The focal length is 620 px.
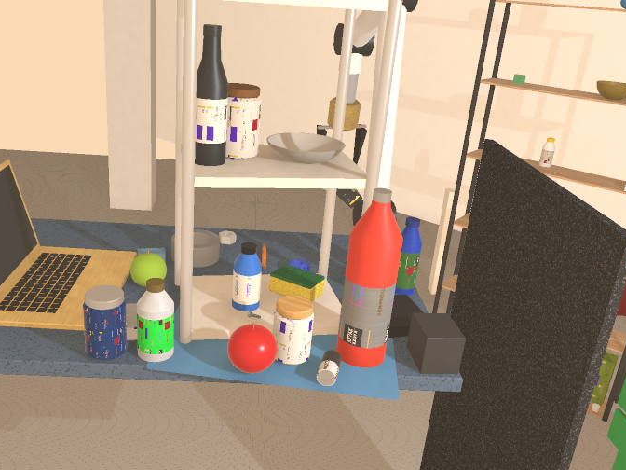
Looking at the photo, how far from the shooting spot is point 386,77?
101.7 cm

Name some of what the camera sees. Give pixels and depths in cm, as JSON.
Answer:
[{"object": "box", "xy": [435, 343], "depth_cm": 108.0}, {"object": "bottle", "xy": [156, 323], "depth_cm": 102.4}, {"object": "sponge", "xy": [296, 283], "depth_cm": 125.7}]

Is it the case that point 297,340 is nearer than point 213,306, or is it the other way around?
point 297,340

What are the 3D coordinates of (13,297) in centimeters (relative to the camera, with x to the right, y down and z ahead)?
(-58.1, 12.0, 118.2)

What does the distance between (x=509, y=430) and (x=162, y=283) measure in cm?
84.9

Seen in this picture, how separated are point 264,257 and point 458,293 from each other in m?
0.602

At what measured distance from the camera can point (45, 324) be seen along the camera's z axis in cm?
110.9

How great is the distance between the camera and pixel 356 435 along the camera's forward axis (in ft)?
7.767

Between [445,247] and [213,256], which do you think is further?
[445,247]

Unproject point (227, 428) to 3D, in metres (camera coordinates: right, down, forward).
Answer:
(-0.320, 0.725, 2.329)

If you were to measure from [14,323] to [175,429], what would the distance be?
4.314ft

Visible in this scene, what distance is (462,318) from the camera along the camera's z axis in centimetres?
171.7

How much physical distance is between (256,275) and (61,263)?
1.535ft

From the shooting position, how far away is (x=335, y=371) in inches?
40.76

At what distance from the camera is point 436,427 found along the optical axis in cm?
188.5

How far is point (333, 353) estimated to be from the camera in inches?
42.20

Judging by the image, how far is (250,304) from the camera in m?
1.204
